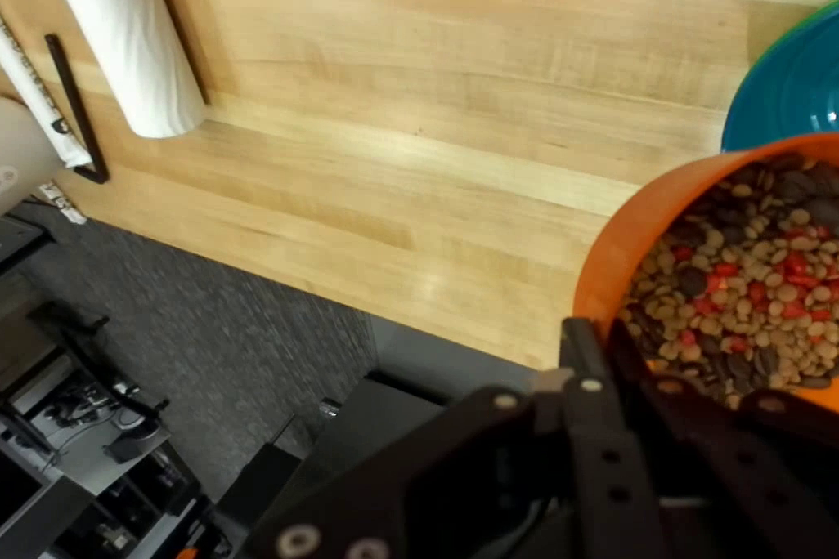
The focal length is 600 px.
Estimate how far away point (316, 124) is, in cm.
41.6
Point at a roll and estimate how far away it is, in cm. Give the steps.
Pixel: (127, 25)
Edges: (106, 76), (179, 40)
Apparent size = √((179 - 106)² + (76 - 40)²) = 81 px
Real size ≈ 5.3 cm
Distance from the camera = focal length × real size / apparent size = 600 × 5.3 / 81 = 39.3 cm
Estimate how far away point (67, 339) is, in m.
3.566
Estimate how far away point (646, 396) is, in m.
0.126
